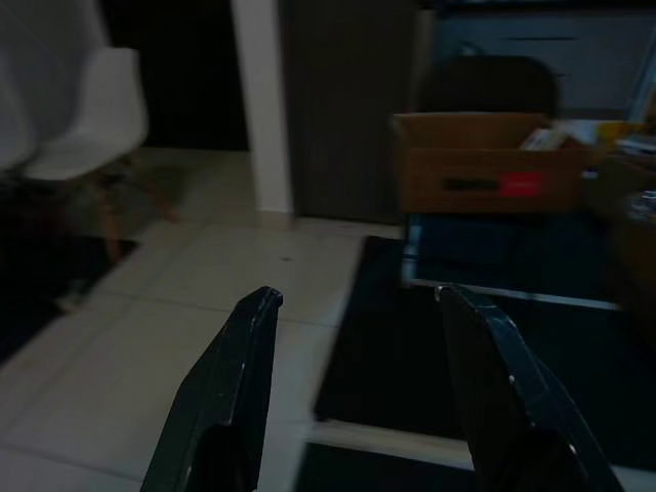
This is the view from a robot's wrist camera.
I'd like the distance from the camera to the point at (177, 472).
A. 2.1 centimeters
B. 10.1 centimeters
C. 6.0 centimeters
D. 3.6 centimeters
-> C.
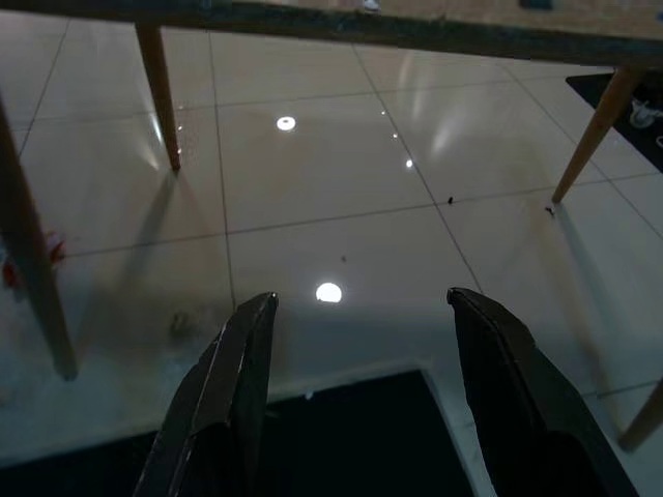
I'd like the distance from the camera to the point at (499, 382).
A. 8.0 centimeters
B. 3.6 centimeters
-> A.
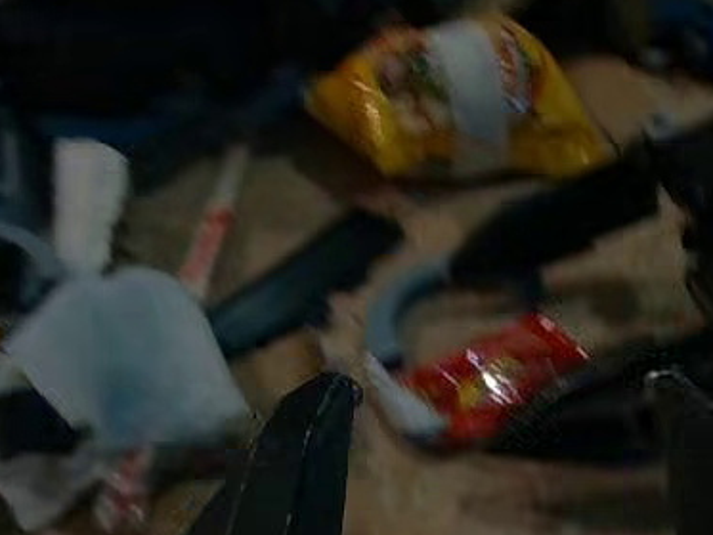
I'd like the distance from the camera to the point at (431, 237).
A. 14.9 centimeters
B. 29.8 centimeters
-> B.
